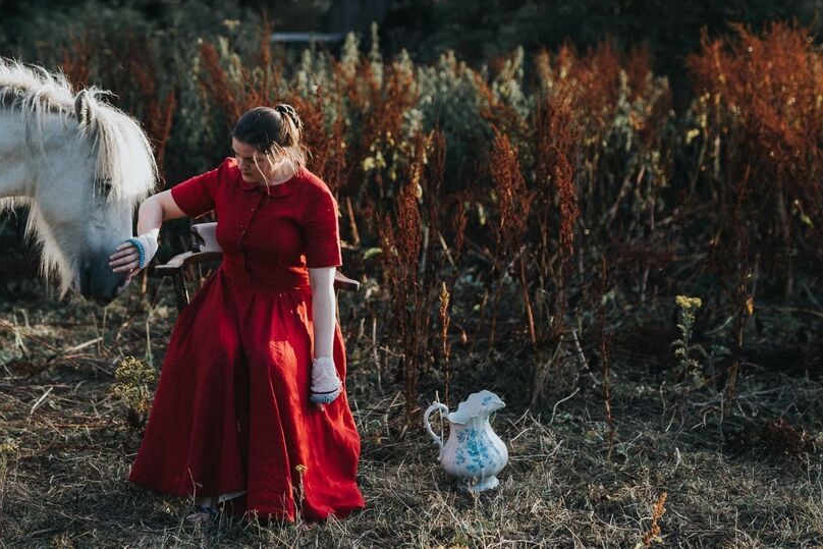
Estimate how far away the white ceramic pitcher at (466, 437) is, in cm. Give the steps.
Edge pixels: (474, 392), (474, 493)
Real span: about 34.7 cm
Span in the image = 493 - 392 = 101 px
Focal length: about 1040 px
Distance = focal length * real span / span in the image = 1040 * 34.7 / 101 = 357.3 cm
